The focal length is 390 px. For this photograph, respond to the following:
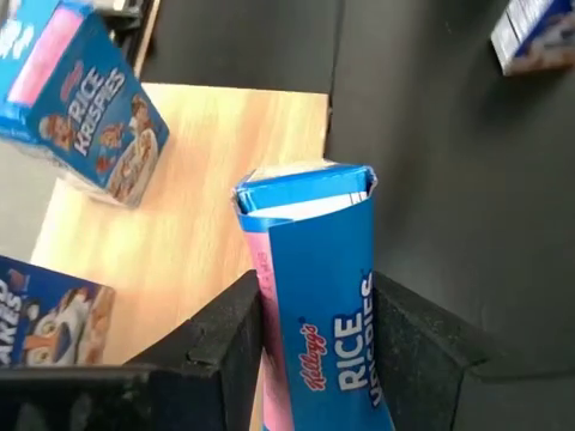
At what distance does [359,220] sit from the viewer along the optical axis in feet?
0.283

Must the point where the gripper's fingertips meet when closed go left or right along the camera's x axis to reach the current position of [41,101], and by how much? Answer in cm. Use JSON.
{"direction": "left", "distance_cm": 12.4}

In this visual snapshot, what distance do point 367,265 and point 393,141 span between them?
0.273m

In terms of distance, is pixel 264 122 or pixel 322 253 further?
pixel 264 122

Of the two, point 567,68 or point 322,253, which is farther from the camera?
point 567,68

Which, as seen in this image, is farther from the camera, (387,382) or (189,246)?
(189,246)

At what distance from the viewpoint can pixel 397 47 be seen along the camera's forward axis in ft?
1.227

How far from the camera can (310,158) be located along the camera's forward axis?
294 mm

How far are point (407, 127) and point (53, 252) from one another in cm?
30.5

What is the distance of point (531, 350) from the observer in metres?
0.284

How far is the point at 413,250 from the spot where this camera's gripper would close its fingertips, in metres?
0.223

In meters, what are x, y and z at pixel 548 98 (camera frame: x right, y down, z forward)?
(0.232, -0.104, 0.348)

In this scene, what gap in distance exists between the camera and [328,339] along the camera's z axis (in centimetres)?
8.9

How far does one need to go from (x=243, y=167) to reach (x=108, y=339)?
0.154 m

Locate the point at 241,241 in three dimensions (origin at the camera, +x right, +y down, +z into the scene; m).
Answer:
(-0.033, 0.018, 0.276)

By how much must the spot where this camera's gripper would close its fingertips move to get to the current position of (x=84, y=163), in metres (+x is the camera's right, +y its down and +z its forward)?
(-0.125, -0.050, 0.110)

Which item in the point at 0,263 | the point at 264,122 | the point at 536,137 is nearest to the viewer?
the point at 0,263

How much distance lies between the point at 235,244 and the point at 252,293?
0.622 ft

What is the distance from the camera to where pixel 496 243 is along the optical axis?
310 millimetres

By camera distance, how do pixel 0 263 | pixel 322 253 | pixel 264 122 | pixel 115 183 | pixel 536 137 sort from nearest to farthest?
1. pixel 322 253
2. pixel 0 263
3. pixel 115 183
4. pixel 264 122
5. pixel 536 137

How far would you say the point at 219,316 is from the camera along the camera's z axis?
75 mm

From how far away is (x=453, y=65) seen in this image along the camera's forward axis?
364 millimetres

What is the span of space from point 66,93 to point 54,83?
10mm

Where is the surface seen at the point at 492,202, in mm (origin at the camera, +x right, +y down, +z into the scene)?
(168, -10, 321)

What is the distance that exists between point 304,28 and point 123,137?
229 mm

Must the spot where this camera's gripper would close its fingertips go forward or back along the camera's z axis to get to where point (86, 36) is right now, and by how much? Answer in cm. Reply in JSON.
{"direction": "forward", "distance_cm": 8.8}

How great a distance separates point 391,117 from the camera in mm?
350
